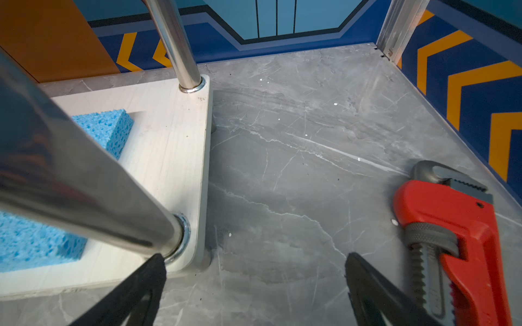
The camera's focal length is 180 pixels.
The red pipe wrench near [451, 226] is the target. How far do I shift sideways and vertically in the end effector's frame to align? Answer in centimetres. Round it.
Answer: right: 15 centimetres and down: 2 centimetres
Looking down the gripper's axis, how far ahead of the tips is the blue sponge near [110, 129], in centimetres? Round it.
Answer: 9 centimetres
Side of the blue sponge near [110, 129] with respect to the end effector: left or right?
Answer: left
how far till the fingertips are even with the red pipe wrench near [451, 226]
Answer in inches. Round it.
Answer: 2 inches
